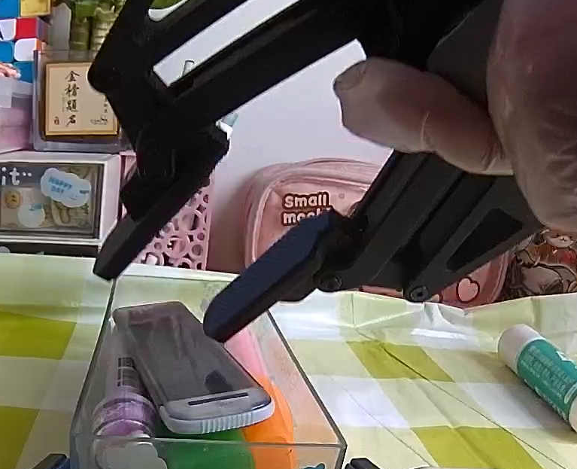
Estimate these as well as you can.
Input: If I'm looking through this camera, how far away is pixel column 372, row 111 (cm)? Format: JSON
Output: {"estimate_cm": 10.5}
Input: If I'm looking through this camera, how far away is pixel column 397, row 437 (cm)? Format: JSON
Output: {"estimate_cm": 24.1}
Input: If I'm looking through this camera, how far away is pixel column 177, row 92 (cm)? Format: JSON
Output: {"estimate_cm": 13.3}
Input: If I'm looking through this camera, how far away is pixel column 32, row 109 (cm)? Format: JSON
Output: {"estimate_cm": 39.1}
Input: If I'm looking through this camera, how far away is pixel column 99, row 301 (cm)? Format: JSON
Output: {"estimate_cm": 31.8}
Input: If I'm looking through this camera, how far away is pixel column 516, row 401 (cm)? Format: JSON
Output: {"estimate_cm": 30.0}
